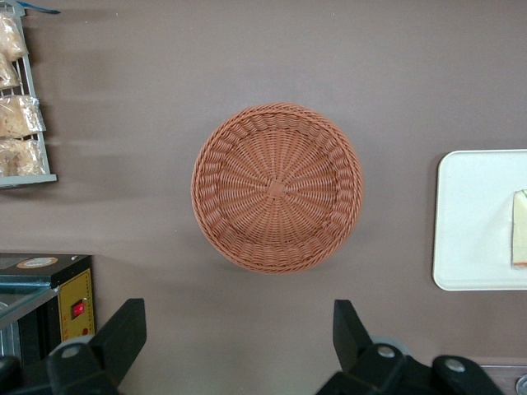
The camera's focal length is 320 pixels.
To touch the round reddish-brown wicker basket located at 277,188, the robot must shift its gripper 35 mm to the right, 7 mm up and 430 mm forward.
